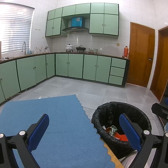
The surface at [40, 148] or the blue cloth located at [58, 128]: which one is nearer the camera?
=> The surface at [40, 148]
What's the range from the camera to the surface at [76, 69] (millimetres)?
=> 2364 millimetres
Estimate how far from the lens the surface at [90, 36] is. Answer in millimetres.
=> 2395 millimetres
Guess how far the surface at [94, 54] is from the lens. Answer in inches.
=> 81.9 inches
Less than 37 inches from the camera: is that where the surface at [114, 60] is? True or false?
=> False
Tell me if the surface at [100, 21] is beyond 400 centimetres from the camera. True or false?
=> False
